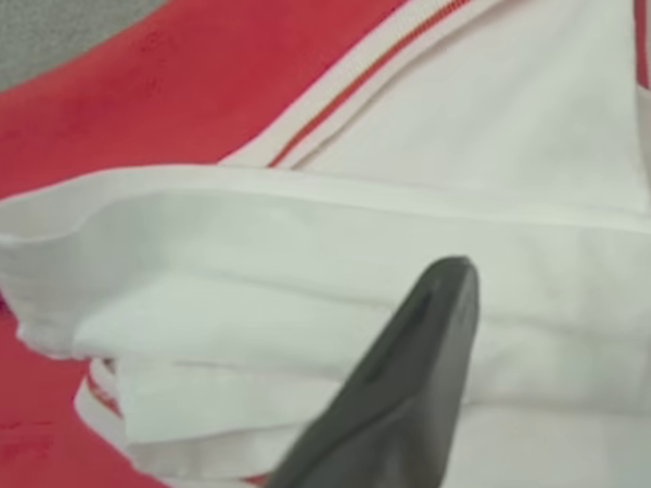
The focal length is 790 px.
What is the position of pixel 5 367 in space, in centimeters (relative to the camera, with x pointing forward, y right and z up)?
(23.8, -7.7, -3.1)

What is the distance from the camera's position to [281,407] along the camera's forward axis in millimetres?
162

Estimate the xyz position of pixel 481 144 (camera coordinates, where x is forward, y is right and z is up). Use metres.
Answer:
(0.154, 0.030, 0.019)

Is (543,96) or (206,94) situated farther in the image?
(206,94)

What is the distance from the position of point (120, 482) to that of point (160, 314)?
1.83 inches

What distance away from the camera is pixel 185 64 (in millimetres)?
219

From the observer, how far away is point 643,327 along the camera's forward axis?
0.407 feet

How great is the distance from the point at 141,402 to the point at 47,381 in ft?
0.19

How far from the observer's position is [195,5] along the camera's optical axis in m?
0.22

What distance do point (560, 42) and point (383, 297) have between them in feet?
0.20

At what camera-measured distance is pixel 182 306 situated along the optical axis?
171 mm

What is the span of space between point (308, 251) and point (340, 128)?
35 millimetres

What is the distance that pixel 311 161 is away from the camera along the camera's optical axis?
0.18 m

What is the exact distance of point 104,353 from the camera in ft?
0.60

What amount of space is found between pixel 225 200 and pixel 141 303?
1.17 inches

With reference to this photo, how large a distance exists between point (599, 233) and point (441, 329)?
0.162 ft

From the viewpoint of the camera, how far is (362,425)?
0.08 meters

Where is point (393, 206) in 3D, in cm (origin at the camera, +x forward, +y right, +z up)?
(14.9, 1.2, 0.7)

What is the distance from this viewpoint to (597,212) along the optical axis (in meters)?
0.13
